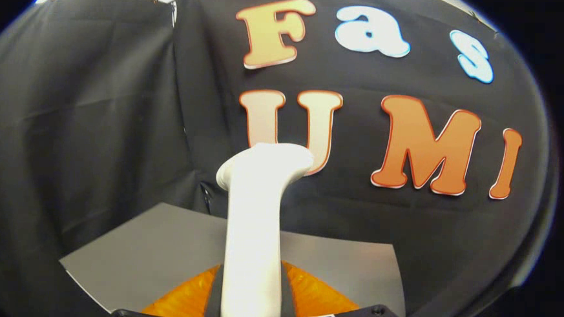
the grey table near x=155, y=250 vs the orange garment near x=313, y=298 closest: The orange garment.
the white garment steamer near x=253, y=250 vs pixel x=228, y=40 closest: The white garment steamer near x=253, y=250.
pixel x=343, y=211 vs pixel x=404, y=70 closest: Pixel x=404, y=70.
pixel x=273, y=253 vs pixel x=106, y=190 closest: Pixel x=273, y=253.
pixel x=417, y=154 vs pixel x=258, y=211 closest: Pixel x=258, y=211.
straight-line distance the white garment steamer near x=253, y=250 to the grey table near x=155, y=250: 11.3 inches.
